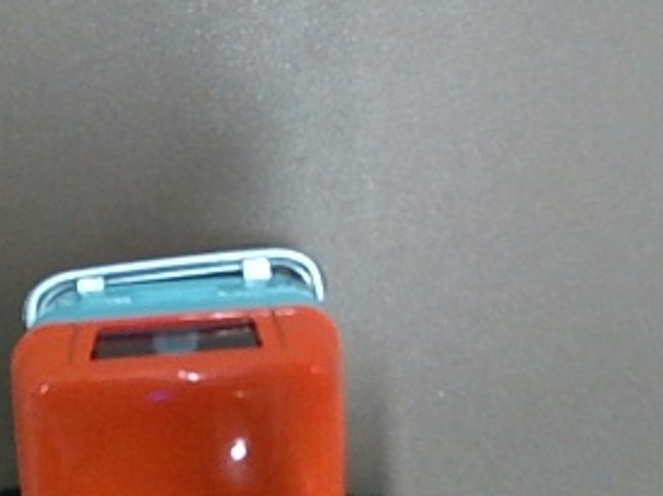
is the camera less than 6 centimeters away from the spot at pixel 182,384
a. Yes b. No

b

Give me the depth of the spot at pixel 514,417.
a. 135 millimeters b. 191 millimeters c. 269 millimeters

b

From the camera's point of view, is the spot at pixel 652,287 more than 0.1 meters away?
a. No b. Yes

b

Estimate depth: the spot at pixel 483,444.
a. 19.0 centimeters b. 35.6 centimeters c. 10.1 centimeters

a

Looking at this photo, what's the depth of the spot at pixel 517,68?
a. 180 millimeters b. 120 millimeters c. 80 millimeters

a

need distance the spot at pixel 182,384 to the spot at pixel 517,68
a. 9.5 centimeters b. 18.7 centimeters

a

